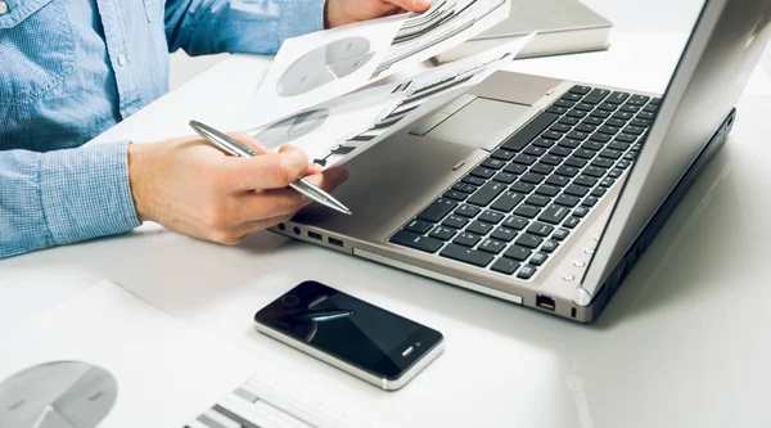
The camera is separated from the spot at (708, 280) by 781 mm.
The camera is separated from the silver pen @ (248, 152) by 841 mm.
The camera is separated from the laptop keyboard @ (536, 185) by 857 mm.
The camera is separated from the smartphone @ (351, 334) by 735 mm.
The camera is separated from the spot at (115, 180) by 874 mm.
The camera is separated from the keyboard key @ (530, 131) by 951 mm.
